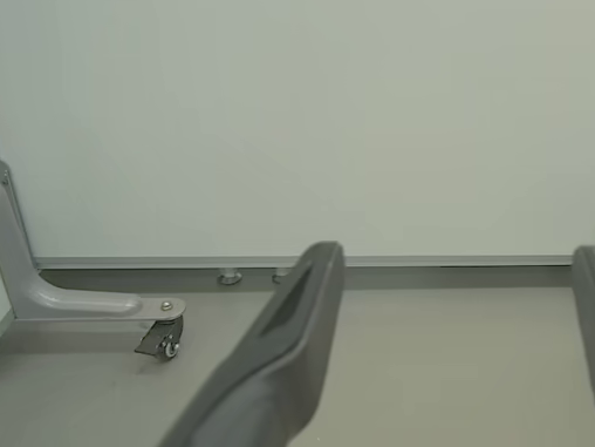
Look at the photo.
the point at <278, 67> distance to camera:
817 mm
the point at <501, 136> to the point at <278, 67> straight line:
343 mm
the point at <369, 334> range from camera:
900 mm
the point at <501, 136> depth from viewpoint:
842 mm
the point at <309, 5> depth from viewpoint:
776 mm
